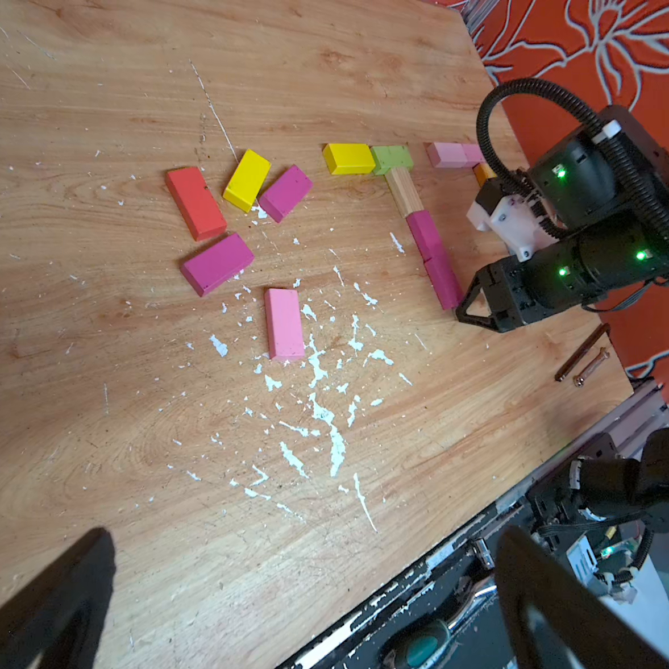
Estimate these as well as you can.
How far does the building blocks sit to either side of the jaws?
Best guess: 3 in to the left.

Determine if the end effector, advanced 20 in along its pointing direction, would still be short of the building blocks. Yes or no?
No.

